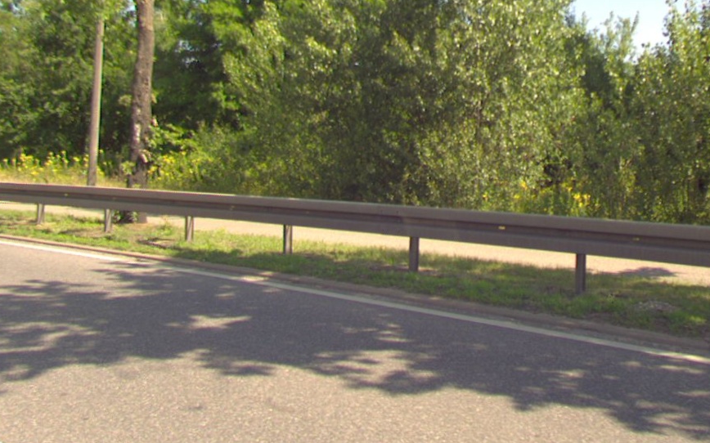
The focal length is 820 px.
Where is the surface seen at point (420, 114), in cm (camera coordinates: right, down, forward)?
(139, -215, 1684)

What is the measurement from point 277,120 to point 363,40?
206 inches

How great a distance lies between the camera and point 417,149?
14.9m

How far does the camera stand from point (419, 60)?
14.3 m

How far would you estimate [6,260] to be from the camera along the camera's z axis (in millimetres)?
11011

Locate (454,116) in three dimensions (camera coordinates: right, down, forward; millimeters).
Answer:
(1924, -1965, 15512)

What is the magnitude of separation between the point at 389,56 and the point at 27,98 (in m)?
25.5

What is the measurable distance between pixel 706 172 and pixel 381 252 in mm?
5955

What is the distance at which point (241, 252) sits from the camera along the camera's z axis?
10.1 metres

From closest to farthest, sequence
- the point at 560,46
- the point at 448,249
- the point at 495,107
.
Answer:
the point at 448,249 < the point at 560,46 < the point at 495,107

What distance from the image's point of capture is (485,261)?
9.47 meters

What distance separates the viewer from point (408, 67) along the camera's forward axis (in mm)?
14275

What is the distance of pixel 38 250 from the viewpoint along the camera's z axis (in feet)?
38.1

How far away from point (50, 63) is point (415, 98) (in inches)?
1031

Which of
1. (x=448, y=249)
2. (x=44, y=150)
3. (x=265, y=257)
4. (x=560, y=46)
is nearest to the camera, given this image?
(x=265, y=257)

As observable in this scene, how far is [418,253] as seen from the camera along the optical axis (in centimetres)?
995

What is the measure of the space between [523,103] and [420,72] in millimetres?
1996

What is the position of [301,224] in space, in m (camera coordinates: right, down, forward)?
(-0.57, 0.02, 9.19)

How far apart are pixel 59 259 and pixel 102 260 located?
2.12ft

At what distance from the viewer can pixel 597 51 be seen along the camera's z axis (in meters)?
23.5

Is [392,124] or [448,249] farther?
[392,124]

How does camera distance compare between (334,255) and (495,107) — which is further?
(495,107)

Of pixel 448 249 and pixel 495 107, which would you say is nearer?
pixel 448 249
